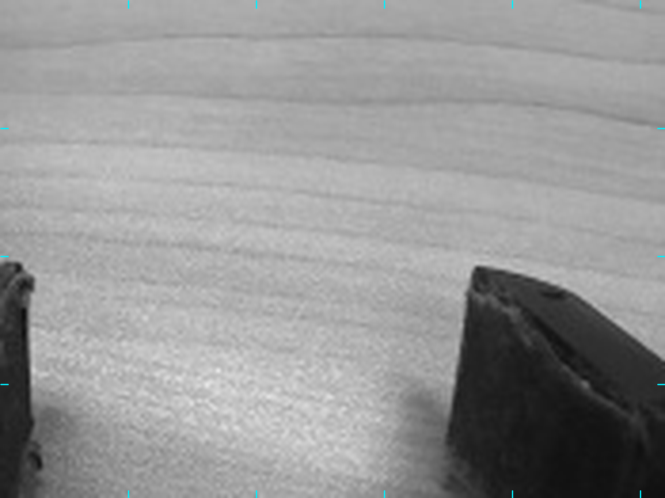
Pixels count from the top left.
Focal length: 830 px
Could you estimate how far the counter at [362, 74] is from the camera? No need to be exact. about 6 in
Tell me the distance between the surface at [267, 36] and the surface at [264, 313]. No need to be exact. about 2 in
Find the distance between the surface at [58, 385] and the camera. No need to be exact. about 4 in
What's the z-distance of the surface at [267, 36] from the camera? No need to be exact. about 6 in
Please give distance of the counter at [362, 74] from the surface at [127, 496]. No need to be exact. about 3 in
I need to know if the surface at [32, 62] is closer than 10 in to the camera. yep
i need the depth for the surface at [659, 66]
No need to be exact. about 6 in
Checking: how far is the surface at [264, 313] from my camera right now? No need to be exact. about 5 in
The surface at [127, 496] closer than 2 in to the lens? nope
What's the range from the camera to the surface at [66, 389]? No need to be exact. about 4 in
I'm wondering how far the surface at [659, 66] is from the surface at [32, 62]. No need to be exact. about 4 in
